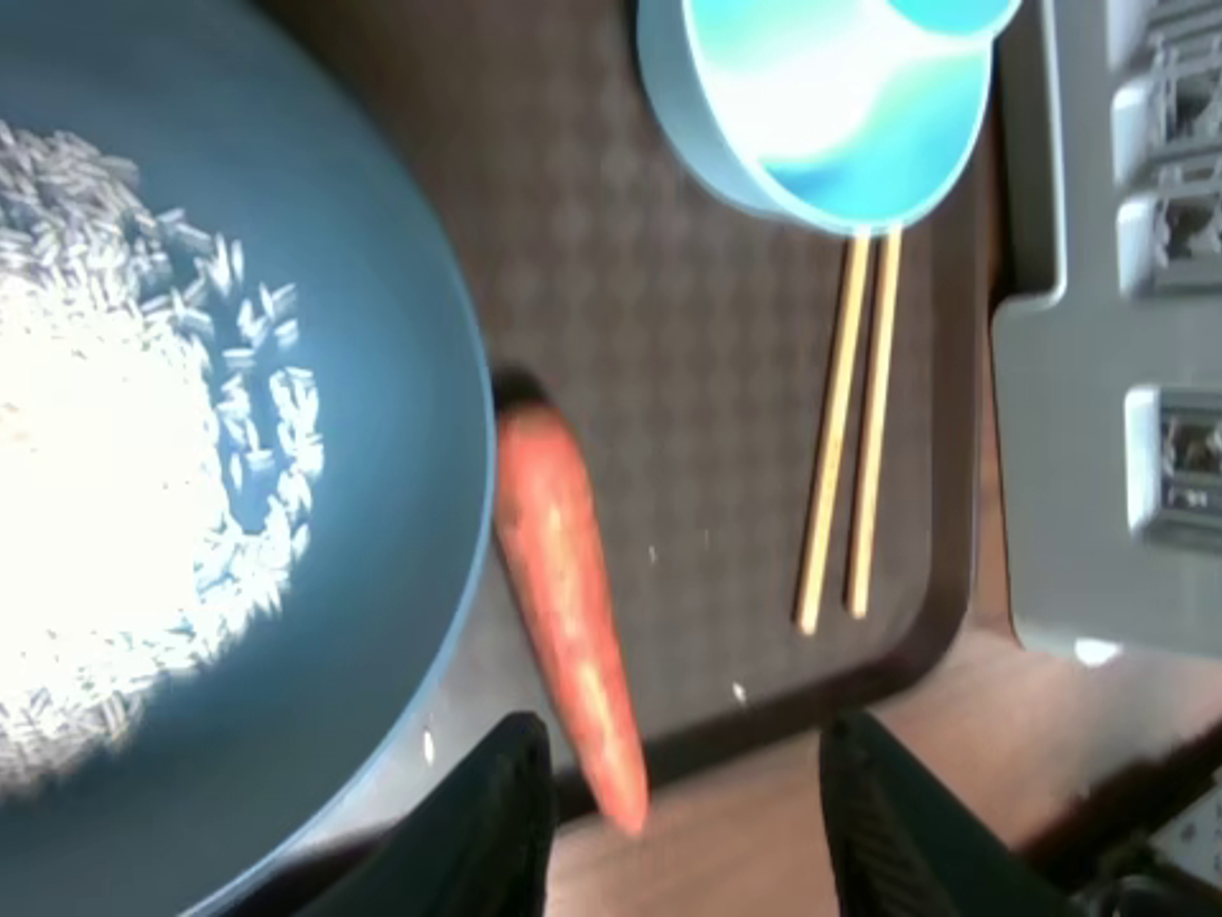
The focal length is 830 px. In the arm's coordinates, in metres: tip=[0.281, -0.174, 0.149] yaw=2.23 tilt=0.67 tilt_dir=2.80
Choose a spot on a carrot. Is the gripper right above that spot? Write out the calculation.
Carrot: pixel (548, 536)
Spot straight below the gripper: (384, 542)
Error right in the picture: about 0.042 m
Error up in the picture: about -0.002 m
Picture right, in the arm's axes = (cos(yaw), sin(yaw)) = (cos(2.23), sin(2.23)) = (-0.612, 0.790)
Picture up, in the arm's axes = (-sin(yaw), cos(yaw)) = (-0.790, -0.612)
Move = error right * picture right + error up * picture up = 0.042 * (-0.612, 0.790) + (-0.002) * (-0.790, -0.612) = (-0.024, 0.034) m
New position = tip + move = (0.281, -0.174) + (-0.024, 0.034) = (0.257, -0.140) m
Distance to move = sqrt((-0.024)^2 + 0.034^2) = 0.042 m
Lined up (within 0.02 m)? 0.042 >= 0.02, so no
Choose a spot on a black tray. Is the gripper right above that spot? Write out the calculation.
Black tray: pixel (658, 296)
Spot straight below the gripper: (384, 542)
Error right in the picture: about 0.090 m
Error up in the picture: about 0.066 m
Picture right, in the arm's axes = (cos(yaw), sin(yaw)) = (cos(2.23), sin(2.23)) = (-0.612, 0.790)
Picture up, in the arm's axes = (-sin(yaw), cos(yaw)) = (-0.790, -0.612)
Move = error right * picture right + error up * picture up = 0.090 * (-0.612, 0.790) + 0.066 * (-0.790, -0.612) = (-0.107, 0.031) m
New position = tip + move = (0.281, -0.174) + (-0.107, 0.031) = (0.174, -0.143) m
Distance to move = sqrt((-0.107)^2 + 0.031^2) = 0.111 m
Lined up (within 0.02 m)? 0.111 >= 0.02, so no
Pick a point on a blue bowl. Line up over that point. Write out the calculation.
Blue bowl: pixel (815, 92)
Spot straight below the gripper: (384, 542)
Error right in the picture: about 0.140 m
Error up in the picture: about 0.133 m
Picture right, in the arm's axes = (cos(yaw), sin(yaw)) = (cos(2.23), sin(2.23)) = (-0.612, 0.790)
Picture up, in the arm's axes = (-sin(yaw), cos(yaw)) = (-0.790, -0.612)
Move = error right * picture right + error up * picture up = 0.140 * (-0.612, 0.790) + 0.133 * (-0.790, -0.612) = (-0.191, 0.029) m
New position = tip + move = (0.281, -0.174) + (-0.191, 0.029) = (0.090, -0.145) m
Distance to move = sqrt((-0.191)^2 + 0.029^2) = 0.193 m
Lined up to begin with (within 0.02 m)? 0.193 >= 0.02, so no
